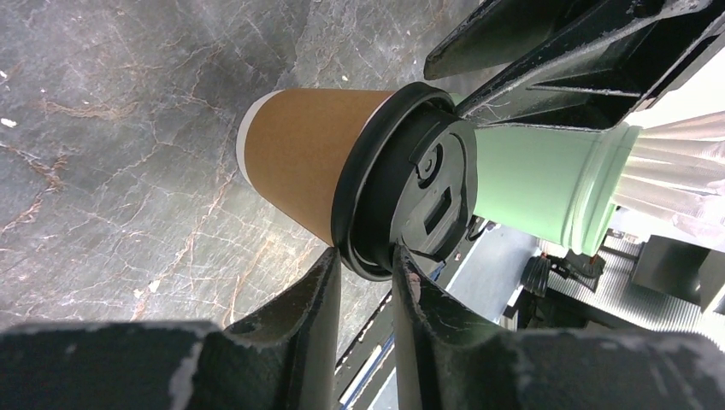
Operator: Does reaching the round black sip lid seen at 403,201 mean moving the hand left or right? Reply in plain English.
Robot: Relative to the end effector, the round black sip lid seen at 403,201 falls on the right.
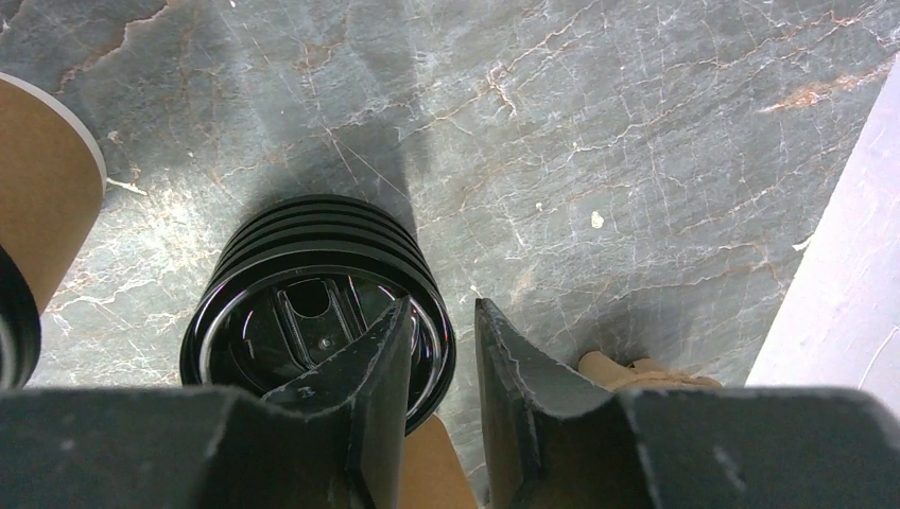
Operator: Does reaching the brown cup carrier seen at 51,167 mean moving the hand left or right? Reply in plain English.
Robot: Relative to the end effector, the brown cup carrier seen at 51,167 falls on the left.
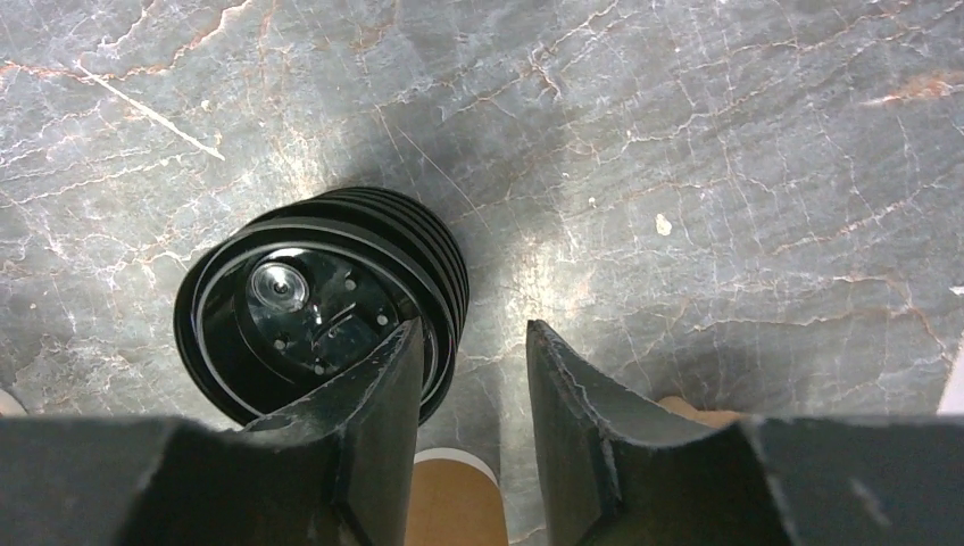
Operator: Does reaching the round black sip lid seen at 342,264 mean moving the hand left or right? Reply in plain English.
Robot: Relative to the end effector, the round black sip lid seen at 342,264 falls on the left.
